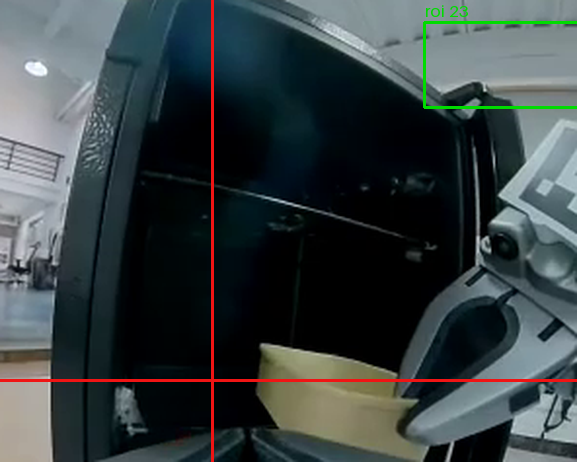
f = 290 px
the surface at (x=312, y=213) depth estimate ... 9.2 inches
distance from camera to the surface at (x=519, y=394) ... 4.5 inches
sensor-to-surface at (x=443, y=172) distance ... 12.5 inches
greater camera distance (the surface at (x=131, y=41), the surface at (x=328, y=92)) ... The surface at (x=328, y=92)
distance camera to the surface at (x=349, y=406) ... 5.9 inches
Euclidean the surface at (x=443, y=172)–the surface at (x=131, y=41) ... 12.3 inches
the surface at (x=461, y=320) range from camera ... 6.8 inches
